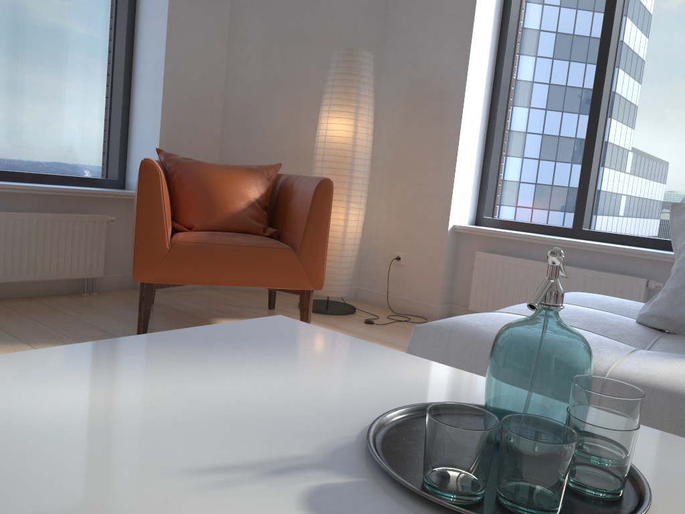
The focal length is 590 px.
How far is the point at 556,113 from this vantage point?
3637 millimetres

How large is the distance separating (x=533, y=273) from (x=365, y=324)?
3.23 feet

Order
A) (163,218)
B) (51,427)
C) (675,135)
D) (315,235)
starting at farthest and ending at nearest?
1. (675,135)
2. (315,235)
3. (163,218)
4. (51,427)

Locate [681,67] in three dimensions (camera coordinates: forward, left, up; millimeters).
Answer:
(3206, -1835, 1021)

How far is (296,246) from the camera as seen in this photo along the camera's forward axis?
2.81 meters

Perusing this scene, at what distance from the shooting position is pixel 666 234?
129 inches

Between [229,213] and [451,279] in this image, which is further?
[451,279]

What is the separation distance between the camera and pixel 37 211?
10.5 feet

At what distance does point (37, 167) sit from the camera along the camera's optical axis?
3.45 m

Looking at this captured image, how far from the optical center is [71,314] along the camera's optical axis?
115 inches

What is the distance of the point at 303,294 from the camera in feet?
9.39

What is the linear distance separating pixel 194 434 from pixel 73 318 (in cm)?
242

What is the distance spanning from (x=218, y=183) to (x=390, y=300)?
4.76ft

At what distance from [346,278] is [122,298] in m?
1.30

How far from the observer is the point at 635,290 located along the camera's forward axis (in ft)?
9.80

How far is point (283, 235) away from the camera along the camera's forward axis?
9.95 ft

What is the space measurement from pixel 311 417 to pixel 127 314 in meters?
2.47

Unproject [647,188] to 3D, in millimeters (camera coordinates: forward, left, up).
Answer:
(3326, -1712, 384)

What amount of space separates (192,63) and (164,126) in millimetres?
434

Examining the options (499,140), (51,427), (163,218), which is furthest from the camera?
(499,140)

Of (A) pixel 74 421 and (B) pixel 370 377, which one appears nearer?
(A) pixel 74 421

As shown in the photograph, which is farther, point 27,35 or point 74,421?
point 27,35

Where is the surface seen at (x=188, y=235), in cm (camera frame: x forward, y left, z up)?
(272, 70, 10)
